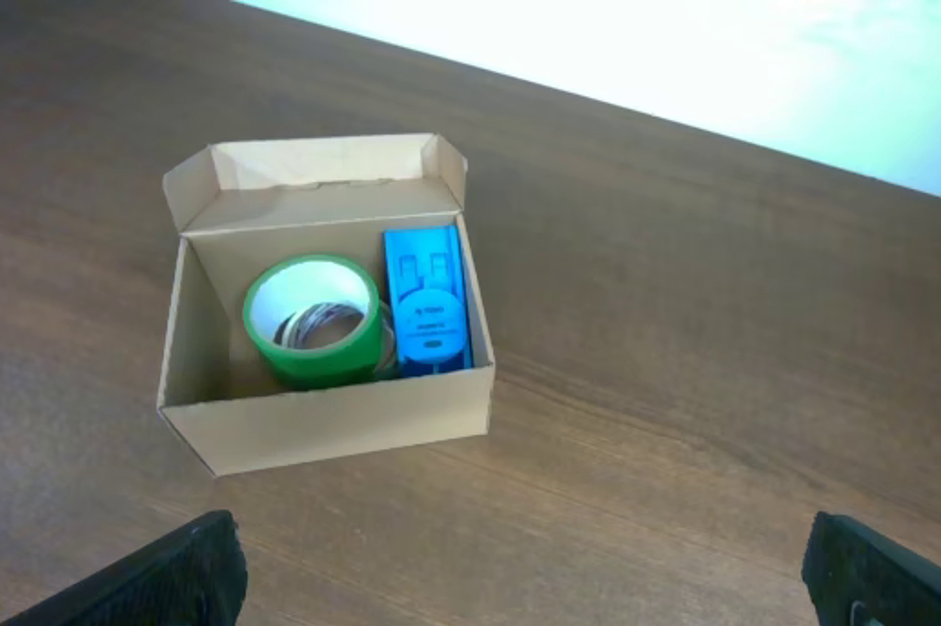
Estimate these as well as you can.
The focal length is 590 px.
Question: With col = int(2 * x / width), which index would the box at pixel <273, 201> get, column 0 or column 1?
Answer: column 0

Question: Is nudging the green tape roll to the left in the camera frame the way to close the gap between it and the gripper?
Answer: no

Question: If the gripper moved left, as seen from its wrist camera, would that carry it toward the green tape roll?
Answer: yes

